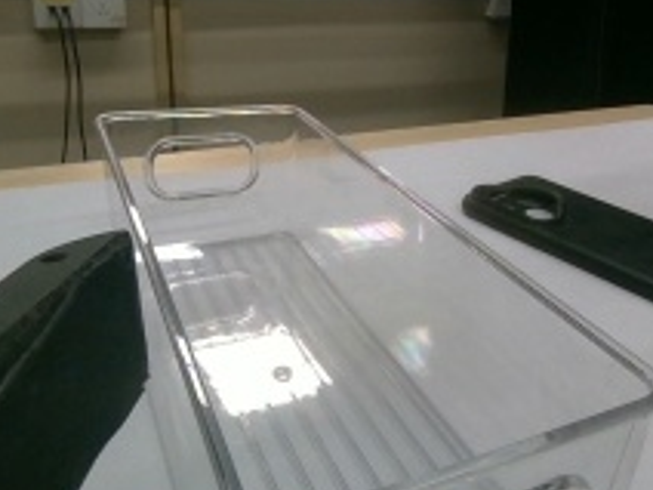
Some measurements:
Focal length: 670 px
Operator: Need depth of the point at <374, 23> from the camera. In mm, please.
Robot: 1765
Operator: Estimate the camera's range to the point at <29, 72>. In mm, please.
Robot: 1398
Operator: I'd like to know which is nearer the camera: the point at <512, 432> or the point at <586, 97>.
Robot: point at <512, 432>
